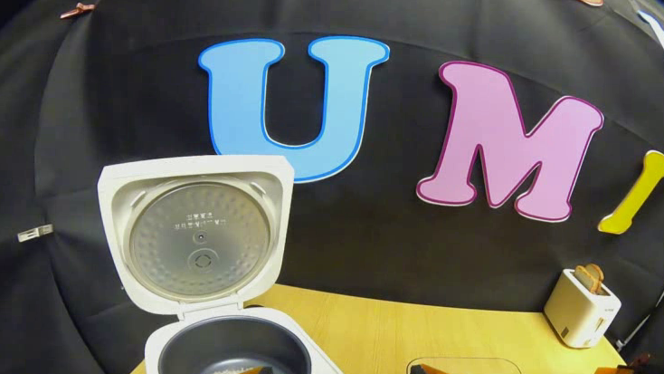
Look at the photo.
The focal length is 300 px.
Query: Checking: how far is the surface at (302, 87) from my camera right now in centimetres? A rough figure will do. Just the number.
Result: 46
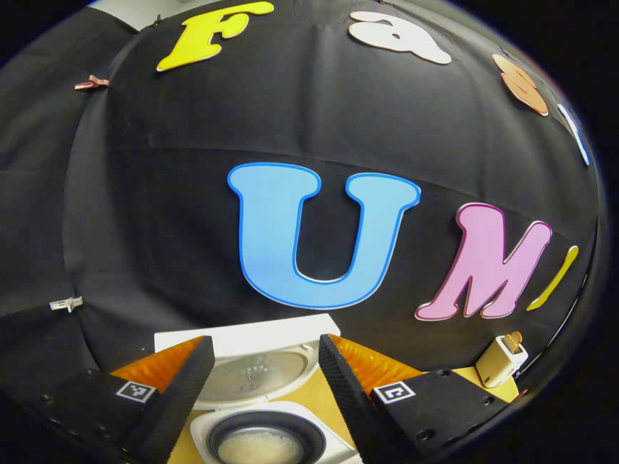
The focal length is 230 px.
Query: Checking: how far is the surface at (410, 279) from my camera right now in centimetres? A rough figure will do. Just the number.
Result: 40
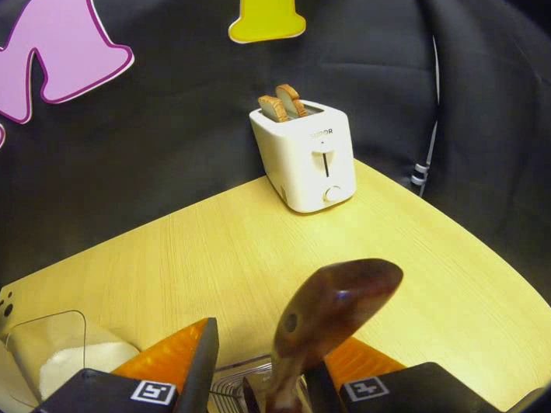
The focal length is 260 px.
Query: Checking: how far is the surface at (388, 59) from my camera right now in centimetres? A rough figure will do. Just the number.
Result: 43
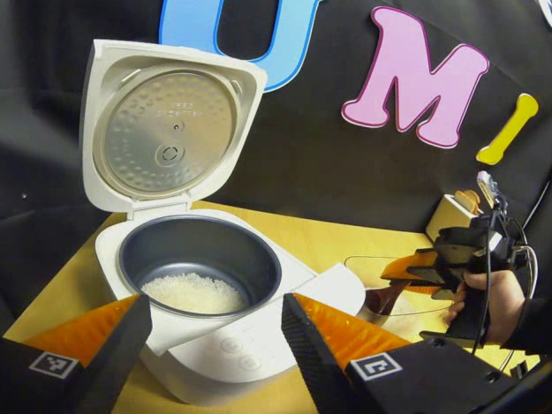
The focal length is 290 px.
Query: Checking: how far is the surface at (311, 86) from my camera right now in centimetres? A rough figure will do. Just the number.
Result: 50
